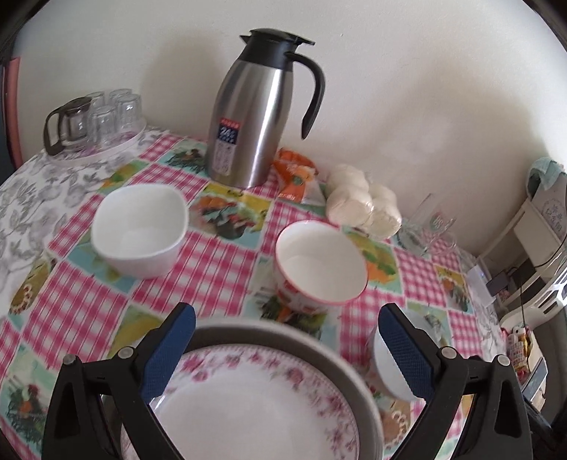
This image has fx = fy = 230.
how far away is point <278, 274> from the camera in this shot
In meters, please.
About 0.225 m from the camera.
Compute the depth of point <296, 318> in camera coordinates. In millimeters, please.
The depth is 250 mm.
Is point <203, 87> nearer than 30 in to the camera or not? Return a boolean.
true
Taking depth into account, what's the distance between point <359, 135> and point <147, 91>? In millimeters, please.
The distance is about 535 mm.
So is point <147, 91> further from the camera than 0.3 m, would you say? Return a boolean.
true
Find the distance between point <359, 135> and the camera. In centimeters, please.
It's 45.2 cm away.
